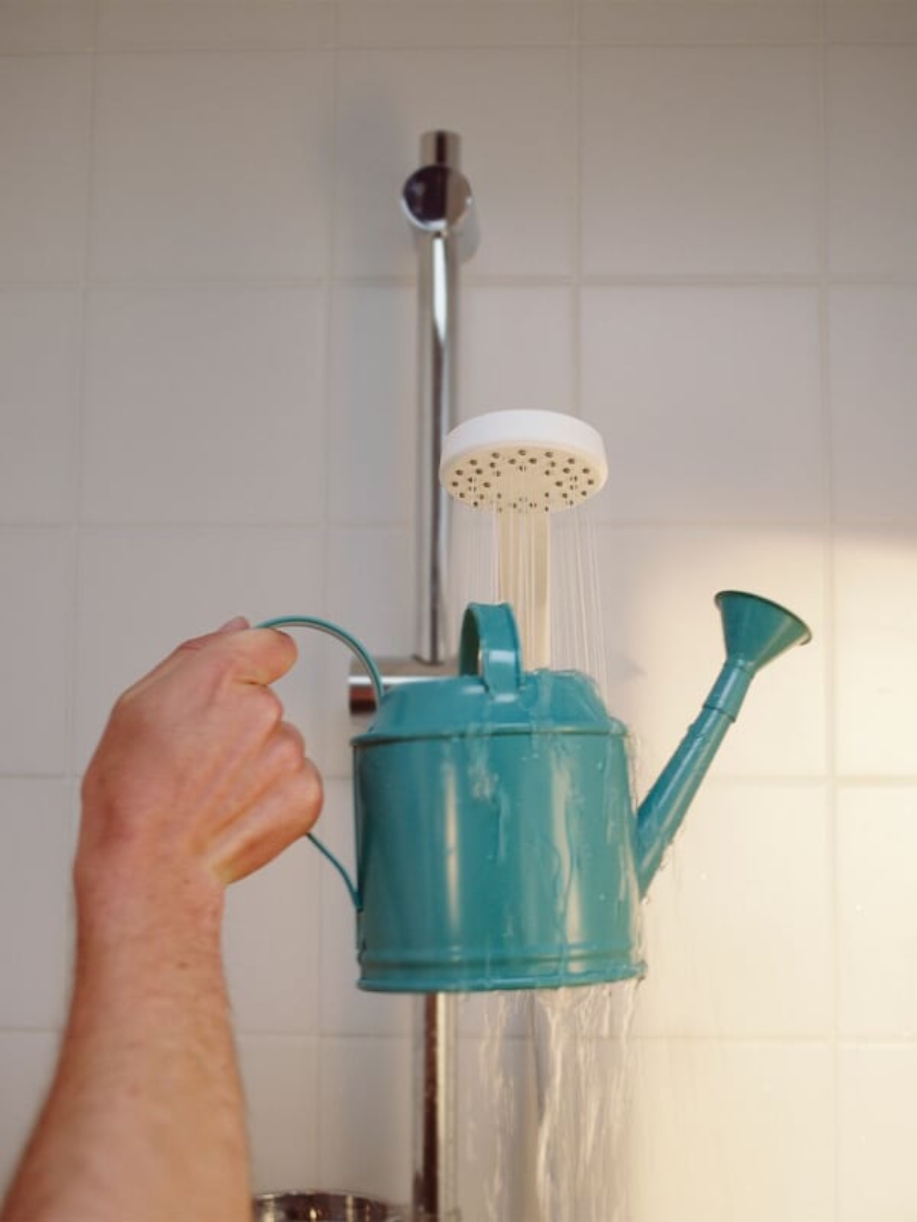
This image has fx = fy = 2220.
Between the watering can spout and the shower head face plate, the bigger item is the watering can spout.
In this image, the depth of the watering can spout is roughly 136cm.
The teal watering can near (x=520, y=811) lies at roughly 119cm from the camera.
